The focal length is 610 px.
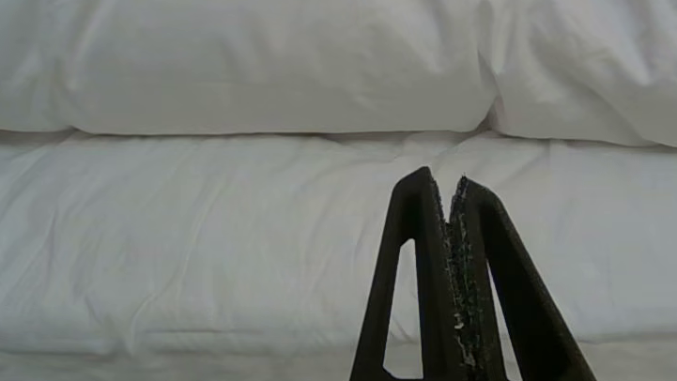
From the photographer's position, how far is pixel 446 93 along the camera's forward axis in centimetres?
39.7

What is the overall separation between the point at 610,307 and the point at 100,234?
1.065 feet

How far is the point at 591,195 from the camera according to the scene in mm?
384

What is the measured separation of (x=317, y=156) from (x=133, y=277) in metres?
0.147

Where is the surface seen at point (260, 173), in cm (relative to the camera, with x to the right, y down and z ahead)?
(-5.3, -1.2, 43.2)

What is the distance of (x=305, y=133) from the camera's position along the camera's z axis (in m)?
0.471

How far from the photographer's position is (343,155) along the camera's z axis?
44.0 centimetres

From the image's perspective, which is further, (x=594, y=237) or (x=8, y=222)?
(x=8, y=222)

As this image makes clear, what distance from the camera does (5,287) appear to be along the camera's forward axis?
0.397 meters

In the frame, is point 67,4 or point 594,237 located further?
point 67,4

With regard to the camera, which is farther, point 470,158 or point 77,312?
point 470,158

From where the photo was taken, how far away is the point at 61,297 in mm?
389

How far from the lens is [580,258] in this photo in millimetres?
356

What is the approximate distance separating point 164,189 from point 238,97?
3.17 inches

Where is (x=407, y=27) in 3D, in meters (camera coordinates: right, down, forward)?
(0.043, -0.101, 0.382)

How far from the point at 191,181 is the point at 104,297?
96mm

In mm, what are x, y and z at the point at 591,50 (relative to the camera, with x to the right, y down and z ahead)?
(153, -85, 357)

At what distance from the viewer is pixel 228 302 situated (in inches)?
14.57

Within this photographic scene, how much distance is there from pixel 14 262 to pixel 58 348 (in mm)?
64

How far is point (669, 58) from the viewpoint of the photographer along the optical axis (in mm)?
350

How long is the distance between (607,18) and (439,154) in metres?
0.142
